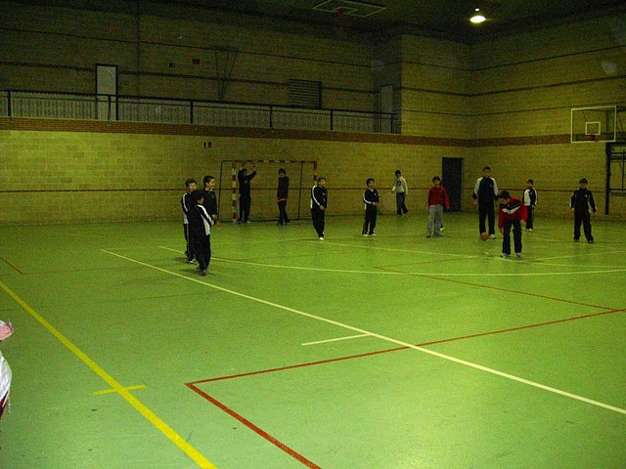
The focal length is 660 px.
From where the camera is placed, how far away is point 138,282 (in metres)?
11.0

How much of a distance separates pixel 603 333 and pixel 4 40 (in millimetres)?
24149

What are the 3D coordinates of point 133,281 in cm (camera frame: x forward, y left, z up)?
(1112, 301, -80)

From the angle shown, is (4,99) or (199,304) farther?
(4,99)

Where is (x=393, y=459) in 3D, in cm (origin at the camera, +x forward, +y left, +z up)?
(407, -50, -139)

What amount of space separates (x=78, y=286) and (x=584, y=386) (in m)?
7.91

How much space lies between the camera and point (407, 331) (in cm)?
761

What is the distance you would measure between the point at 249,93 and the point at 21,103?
9675 mm

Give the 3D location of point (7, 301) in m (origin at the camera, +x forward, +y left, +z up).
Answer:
(9.37, 4.33, -0.95)

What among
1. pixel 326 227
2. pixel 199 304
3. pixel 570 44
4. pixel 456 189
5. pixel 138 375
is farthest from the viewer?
pixel 456 189

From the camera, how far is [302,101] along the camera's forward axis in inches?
1220

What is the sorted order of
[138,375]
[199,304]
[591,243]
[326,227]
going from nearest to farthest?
1. [138,375]
2. [199,304]
3. [591,243]
4. [326,227]

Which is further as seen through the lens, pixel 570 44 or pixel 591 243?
pixel 570 44

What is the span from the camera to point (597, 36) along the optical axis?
27562 mm

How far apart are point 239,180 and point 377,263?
12117 millimetres

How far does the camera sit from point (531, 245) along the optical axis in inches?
672

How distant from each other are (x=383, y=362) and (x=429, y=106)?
89.9 ft

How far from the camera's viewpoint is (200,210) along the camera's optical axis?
1165cm

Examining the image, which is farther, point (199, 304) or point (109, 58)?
point (109, 58)

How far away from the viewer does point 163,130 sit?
25781 millimetres

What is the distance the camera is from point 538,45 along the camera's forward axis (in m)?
29.9

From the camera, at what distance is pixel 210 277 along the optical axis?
11.6m

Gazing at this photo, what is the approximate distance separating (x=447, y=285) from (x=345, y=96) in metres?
22.8
